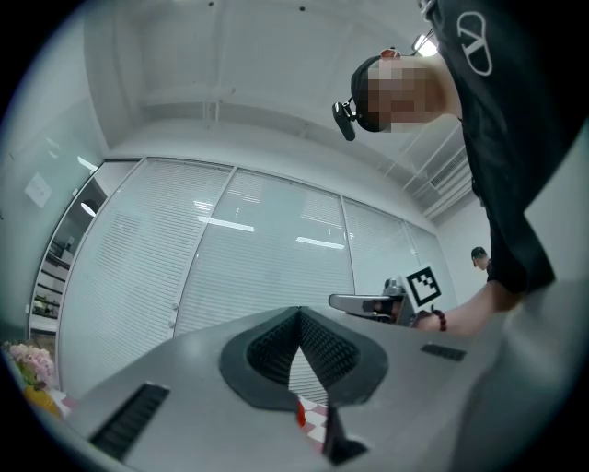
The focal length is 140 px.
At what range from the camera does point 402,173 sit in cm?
203.8

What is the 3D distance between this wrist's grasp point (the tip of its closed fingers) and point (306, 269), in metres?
0.777

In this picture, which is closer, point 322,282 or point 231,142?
point 322,282

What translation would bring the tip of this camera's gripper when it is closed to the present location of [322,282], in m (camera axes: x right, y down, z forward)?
(0.172, 0.253, 0.748)

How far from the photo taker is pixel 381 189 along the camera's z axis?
165.5 centimetres

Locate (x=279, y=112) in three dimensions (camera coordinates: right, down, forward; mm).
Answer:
(-208, -1674, 1513)

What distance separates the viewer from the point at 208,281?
0.669m

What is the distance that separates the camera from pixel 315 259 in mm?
916

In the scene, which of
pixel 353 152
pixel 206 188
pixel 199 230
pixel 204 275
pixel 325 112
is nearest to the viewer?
pixel 204 275

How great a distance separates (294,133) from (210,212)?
167.6cm

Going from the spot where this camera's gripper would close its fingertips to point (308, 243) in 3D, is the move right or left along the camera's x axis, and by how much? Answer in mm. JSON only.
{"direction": "right", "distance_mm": 90}

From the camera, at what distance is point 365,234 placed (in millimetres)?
1168

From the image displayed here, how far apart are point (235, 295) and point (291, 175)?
1056 mm

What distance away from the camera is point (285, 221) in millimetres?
983

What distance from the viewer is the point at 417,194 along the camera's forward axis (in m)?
2.106

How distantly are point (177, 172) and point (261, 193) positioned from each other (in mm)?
772

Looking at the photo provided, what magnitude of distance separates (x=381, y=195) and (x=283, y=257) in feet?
4.967

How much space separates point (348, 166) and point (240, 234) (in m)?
1.577

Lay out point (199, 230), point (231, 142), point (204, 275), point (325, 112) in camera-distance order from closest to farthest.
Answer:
point (204, 275), point (199, 230), point (231, 142), point (325, 112)

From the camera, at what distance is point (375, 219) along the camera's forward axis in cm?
131.8

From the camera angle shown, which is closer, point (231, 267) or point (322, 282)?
point (231, 267)

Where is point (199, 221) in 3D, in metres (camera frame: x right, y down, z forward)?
(-0.619, -0.087, 0.795)

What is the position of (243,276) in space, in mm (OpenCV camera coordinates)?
(-290, 232, 742)

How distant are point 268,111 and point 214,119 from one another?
73.0 centimetres

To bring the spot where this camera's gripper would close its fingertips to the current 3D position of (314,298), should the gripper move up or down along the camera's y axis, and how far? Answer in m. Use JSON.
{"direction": "down", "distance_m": 0.331}

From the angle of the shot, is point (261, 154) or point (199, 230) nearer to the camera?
point (199, 230)

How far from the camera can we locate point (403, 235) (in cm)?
137.9
